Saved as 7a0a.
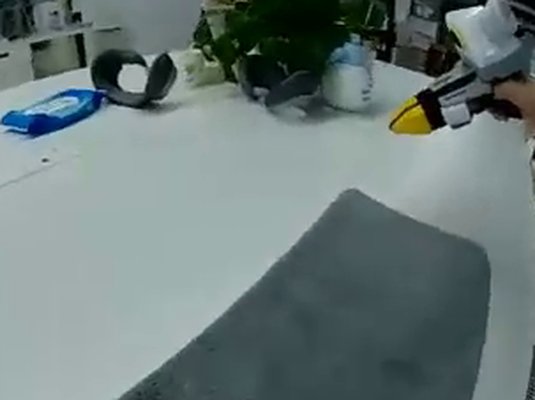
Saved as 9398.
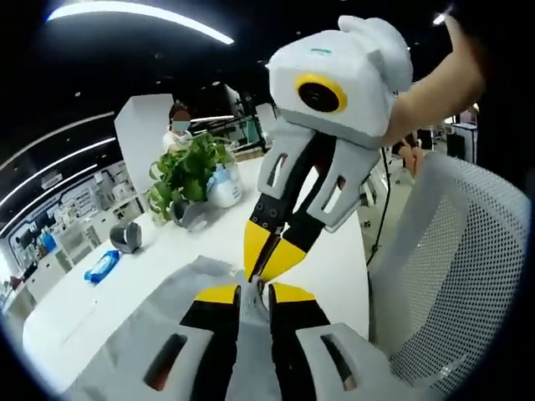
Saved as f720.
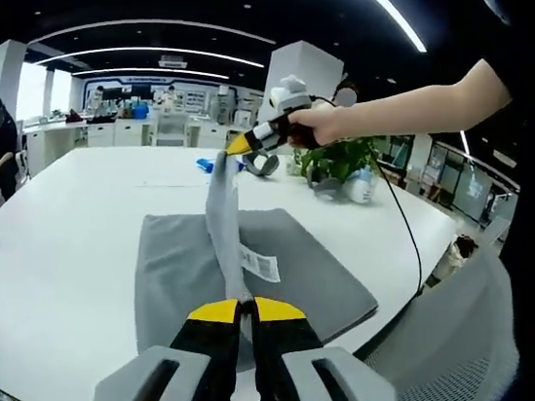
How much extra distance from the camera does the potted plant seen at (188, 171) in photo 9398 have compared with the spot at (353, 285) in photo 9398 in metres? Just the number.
0.339
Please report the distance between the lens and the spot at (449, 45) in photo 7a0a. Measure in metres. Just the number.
5.951
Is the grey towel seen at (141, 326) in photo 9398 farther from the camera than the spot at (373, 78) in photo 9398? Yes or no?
Yes.
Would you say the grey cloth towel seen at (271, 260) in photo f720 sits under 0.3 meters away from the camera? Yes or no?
No.
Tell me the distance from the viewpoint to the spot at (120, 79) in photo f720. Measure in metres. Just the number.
4.119
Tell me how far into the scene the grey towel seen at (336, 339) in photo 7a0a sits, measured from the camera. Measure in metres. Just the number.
0.246
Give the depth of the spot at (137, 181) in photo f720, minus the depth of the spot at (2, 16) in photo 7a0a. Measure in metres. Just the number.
-1.926
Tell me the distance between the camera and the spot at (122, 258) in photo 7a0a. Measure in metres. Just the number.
0.288
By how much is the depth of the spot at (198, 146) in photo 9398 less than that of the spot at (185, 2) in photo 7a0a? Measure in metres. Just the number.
2.412
